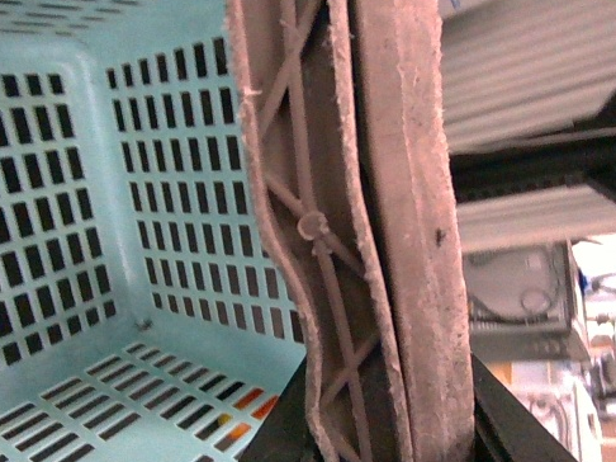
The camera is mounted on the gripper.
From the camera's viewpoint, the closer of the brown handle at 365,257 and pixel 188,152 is the brown handle at 365,257.
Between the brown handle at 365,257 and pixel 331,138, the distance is 0.019 m.
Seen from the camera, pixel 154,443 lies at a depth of 0.288 m.
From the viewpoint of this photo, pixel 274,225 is 0.076 m away.
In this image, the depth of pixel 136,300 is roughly 0.379 m.
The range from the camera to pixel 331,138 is 0.077 m.
